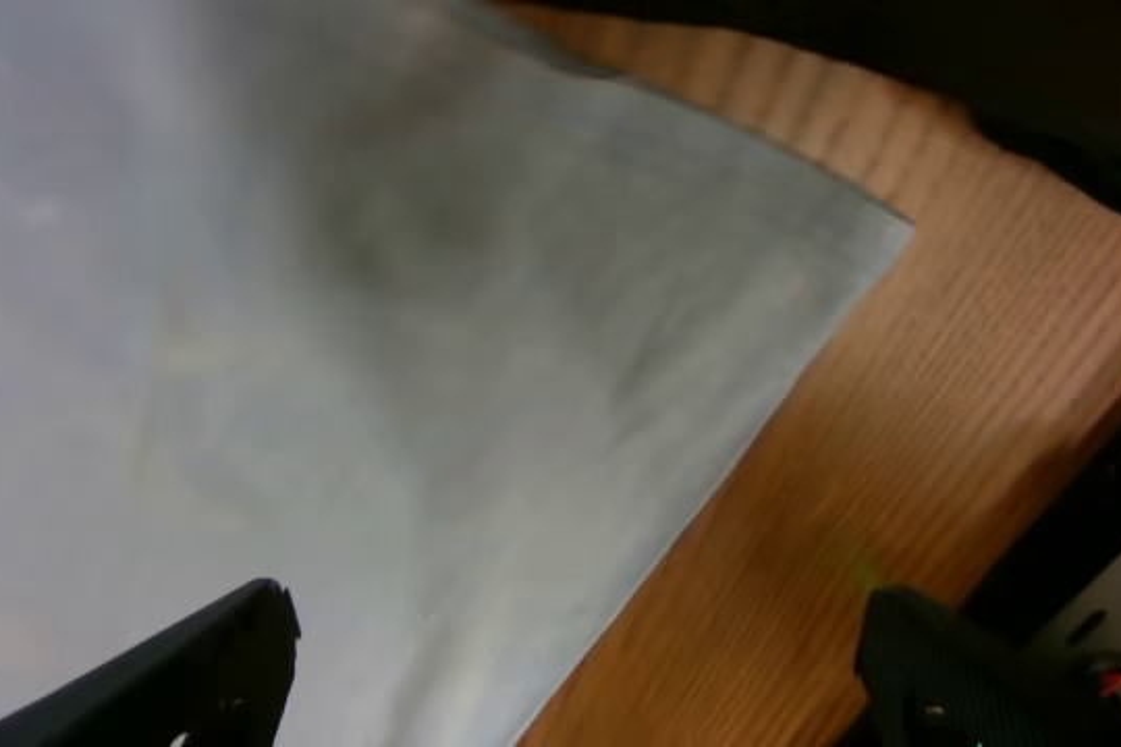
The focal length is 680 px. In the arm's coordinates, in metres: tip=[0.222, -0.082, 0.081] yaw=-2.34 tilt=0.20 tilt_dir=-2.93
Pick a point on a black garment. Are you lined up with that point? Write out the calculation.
Black garment: at (1097, 81)
Where the gripper would land: (521, 332)
Error right in the picture ≈ 0.106 m
Error up in the picture ≈ 0.062 m
Picture right, in the arm's axes = (cos(yaw), sin(yaw)) = (cos(-2.34), sin(-2.34)) = (-0.696, -0.718)
Picture up, in the arm's axes = (-sin(yaw), cos(yaw)) = (0.718, -0.696)
Move = error right × picture right + error up × picture up = 0.106 × (-0.696, -0.718) + 0.062 × (0.718, -0.696) = (-0.029, -0.119) m
Goal = tip + move = (0.222, -0.082) + (-0.029, -0.119) = (0.193, -0.201) m
Distance to move = √((-0.029)² + (-0.119)²) = 0.122 m
Lined up (within 0.02 m)? 0.122 ≥ 0.02, so no
